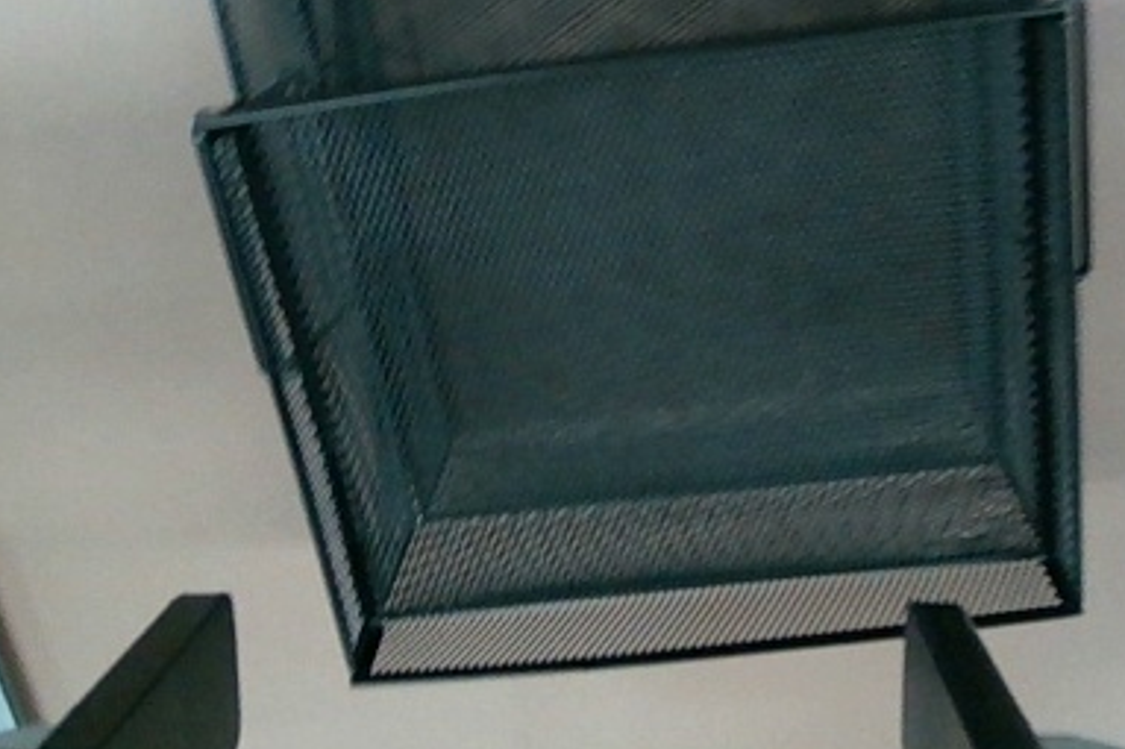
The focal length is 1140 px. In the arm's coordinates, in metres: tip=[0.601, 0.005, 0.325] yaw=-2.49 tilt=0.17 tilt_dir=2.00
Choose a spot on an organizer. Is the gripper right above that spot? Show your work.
Organizer: pixel (644, 160)
Where the gripper would land: (651, 142)
Error right in the image ≈ -0.002 m
Error up in the image ≈ -0.008 m
Image right, in the arm's axes = (cos(yaw), sin(yaw)) = (cos(-2.49), sin(-2.49)) = (-0.795, -0.606)
Image up, in the arm's axes = (-sin(yaw), cos(yaw)) = (0.606, -0.795)
Move = error right · image right + error up · image up = -0.002 · (-0.795, -0.606) + (-0.008) · (0.606, -0.795) = (-0.003, 0.008) m
New position = tip + move = (0.601, 0.005) + (-0.003, 0.008) = (0.598, 0.013) m
Length of the move = √((-0.003)² + 0.008²) = 0.009 m
Lined up (within 0.02 m)? 0.009 < 0.02, so yes
